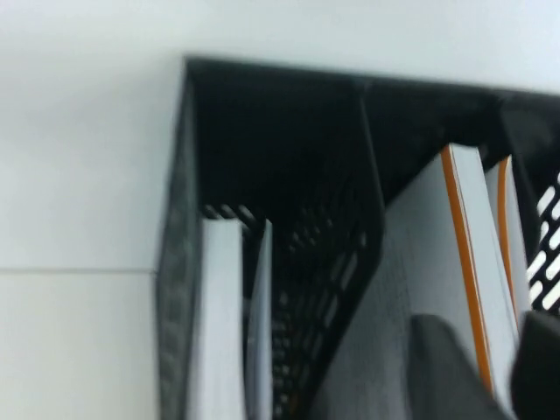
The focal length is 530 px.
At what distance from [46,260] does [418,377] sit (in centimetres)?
44.3

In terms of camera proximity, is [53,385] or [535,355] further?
[53,385]

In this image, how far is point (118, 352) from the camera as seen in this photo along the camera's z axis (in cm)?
47.5

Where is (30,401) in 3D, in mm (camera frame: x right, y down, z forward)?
(-203, 152, 438)

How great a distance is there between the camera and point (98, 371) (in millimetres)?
463

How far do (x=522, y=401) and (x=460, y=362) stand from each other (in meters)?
0.031

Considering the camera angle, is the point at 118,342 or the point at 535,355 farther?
the point at 118,342

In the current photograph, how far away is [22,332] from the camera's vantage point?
46.2 cm

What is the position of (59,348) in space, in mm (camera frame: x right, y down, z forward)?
(-189, 115, 464)

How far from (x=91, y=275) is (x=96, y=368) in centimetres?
8.8

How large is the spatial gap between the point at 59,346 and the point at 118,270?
0.281 ft

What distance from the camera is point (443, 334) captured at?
103 millimetres

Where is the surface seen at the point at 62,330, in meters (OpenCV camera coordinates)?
(-0.189, 0.100, 0.471)

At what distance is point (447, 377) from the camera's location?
85 millimetres

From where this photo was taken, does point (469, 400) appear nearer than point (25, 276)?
Yes

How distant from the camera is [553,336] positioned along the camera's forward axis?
98mm

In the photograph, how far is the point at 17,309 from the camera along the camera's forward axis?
470 millimetres

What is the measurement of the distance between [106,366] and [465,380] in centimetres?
43.7

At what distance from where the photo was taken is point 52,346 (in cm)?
46.3

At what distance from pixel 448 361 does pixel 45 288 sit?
0.464 metres

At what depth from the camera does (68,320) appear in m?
0.477
